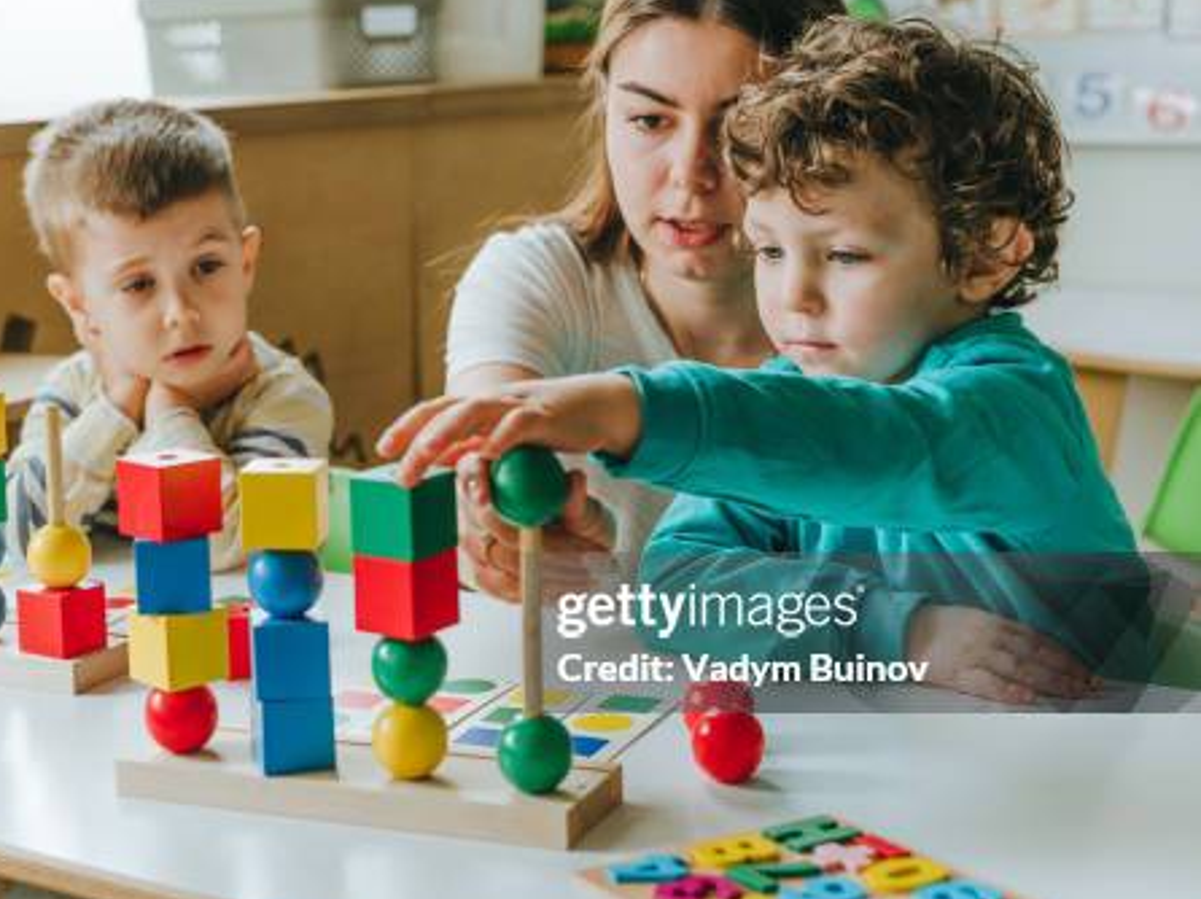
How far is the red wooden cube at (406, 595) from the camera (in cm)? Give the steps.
Edges: (353, 593), (459, 593)
True size ≈ 6.0 cm
Size in the image = 459 − 353 = 106 px
Focal length ≈ 1930 px
Depth = focal length × true size ÷ size in the image = 1930 × 6.0 ÷ 106 = 109.2 cm
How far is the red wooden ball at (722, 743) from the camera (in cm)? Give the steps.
Edges: (689, 747), (765, 747)
True size ≈ 4.5 cm
Size in the image = 765 − 689 = 76 px
Depth = focal length × true size ÷ size in the image = 1930 × 4.5 ÷ 76 = 114.3 cm
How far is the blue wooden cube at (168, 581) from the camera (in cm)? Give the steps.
Edges: (134, 576), (210, 576)
True size ≈ 4.7 cm
Size in the image = 210 − 134 = 76 px
Depth = focal length × true size ÷ size in the image = 1930 × 4.7 ÷ 76 = 119.4 cm
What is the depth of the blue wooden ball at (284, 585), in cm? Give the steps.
Edges: (246, 580), (322, 580)
True size ≈ 4.5 cm
Size in the image = 322 − 246 = 76 px
Depth = focal length × true size ÷ size in the image = 1930 × 4.5 ÷ 76 = 114.3 cm
